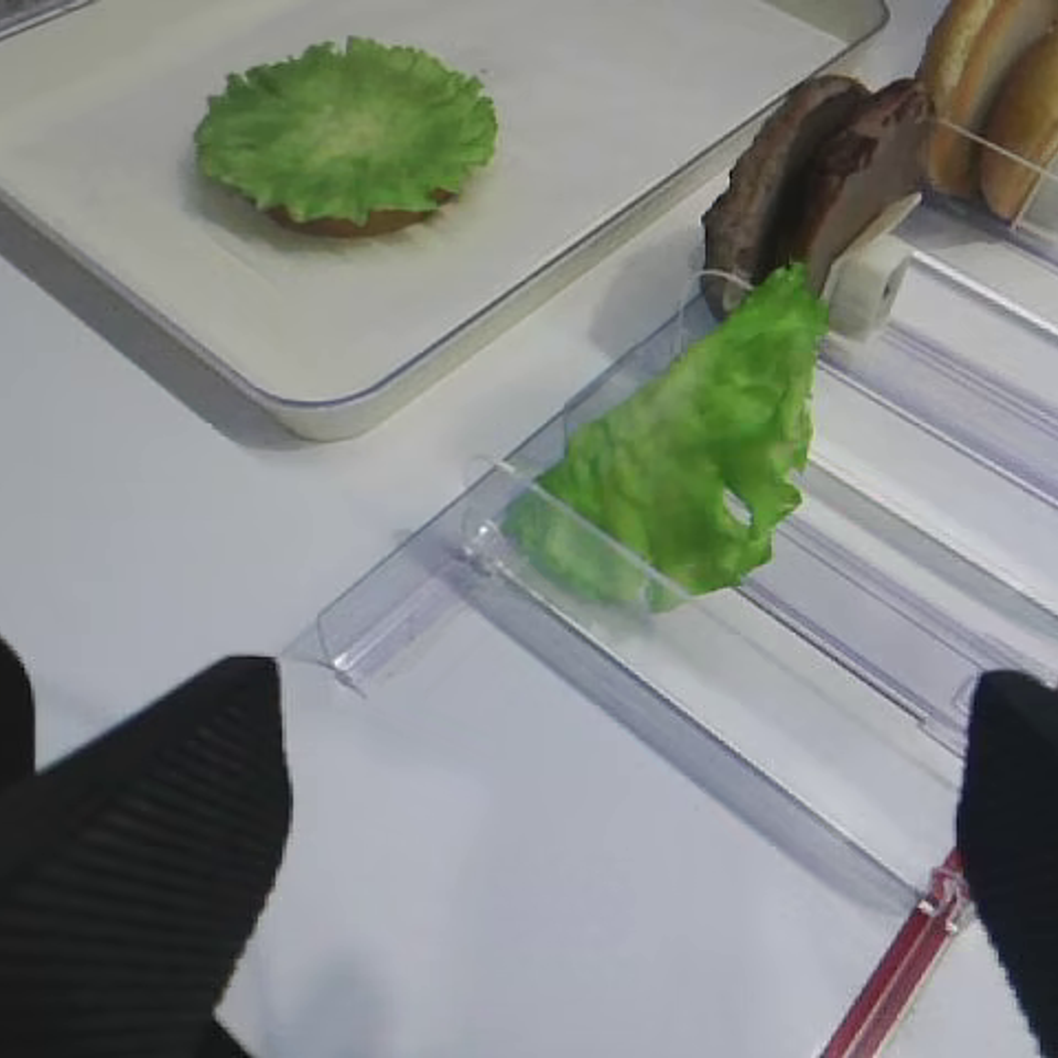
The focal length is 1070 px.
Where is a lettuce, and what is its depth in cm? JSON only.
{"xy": [333, 133], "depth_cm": 42.5}
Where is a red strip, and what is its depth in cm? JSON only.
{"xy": [902, 970], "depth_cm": 27.1}
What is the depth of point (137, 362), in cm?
37.3
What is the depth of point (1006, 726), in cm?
11.0
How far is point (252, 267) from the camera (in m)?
0.403
